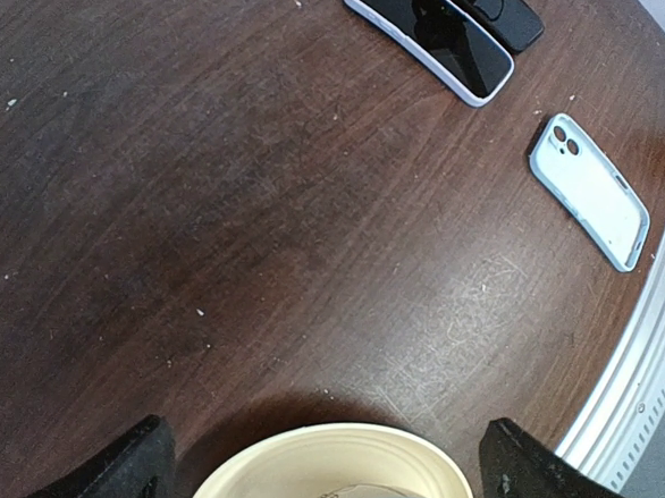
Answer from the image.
1. Are my fingertips within 200 millimetres of the phone case located at <567, 161>? Answer yes or no.
no
